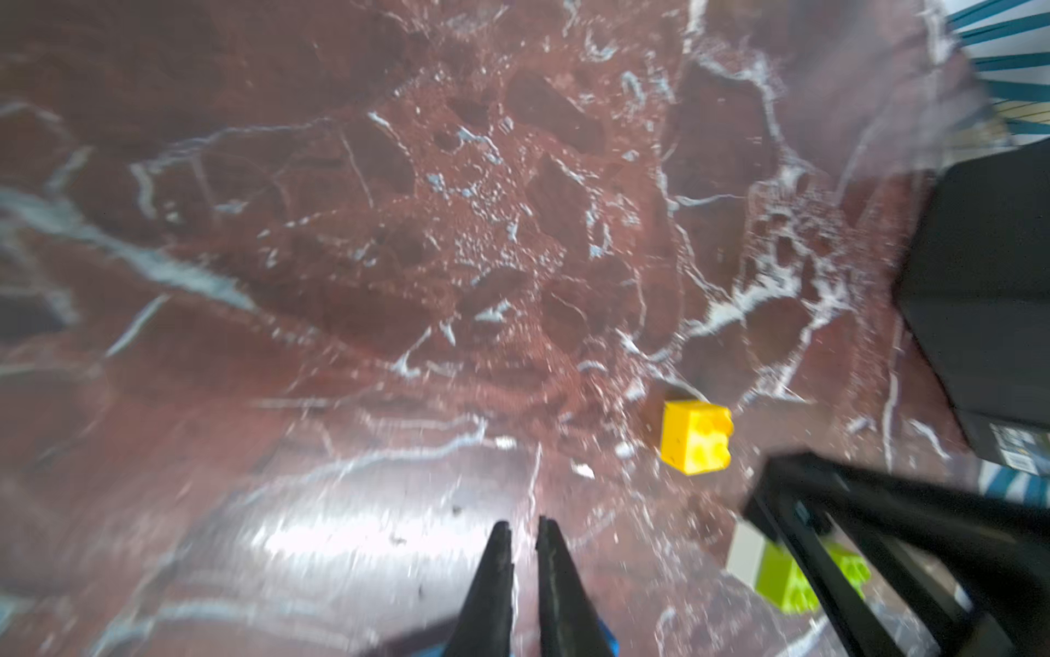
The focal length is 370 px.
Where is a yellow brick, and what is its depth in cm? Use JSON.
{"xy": [698, 422], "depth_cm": 19.9}
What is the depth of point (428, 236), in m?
0.148
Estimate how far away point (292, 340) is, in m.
0.131
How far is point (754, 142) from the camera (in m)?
0.227
